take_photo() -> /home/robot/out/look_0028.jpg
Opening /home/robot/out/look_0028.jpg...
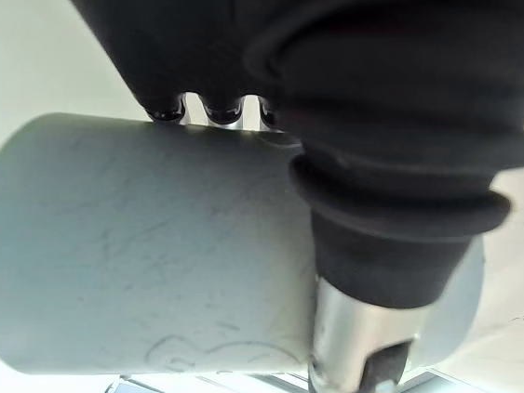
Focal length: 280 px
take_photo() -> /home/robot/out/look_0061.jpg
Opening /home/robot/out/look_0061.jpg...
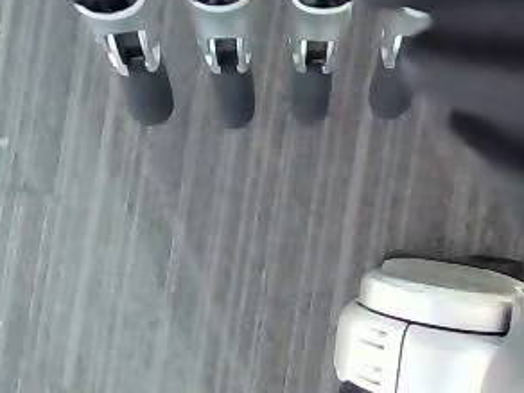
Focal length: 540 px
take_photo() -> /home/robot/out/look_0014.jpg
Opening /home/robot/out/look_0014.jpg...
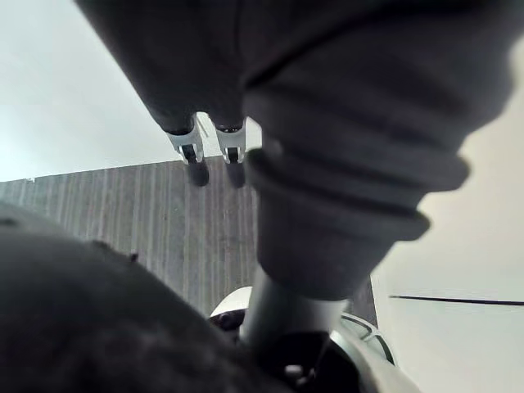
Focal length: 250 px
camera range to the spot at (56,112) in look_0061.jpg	642mm
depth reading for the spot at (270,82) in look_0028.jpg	61mm
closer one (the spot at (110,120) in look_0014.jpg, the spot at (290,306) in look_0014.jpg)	The spot at (290,306) in look_0014.jpg
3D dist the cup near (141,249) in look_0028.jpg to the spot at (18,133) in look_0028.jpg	56mm
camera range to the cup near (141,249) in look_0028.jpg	80mm
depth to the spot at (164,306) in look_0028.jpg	81mm
